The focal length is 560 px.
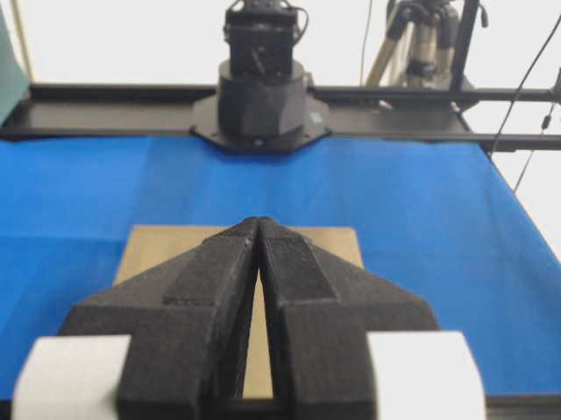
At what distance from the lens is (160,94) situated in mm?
991

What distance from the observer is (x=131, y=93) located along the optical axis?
99.3 cm

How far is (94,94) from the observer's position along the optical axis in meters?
0.99
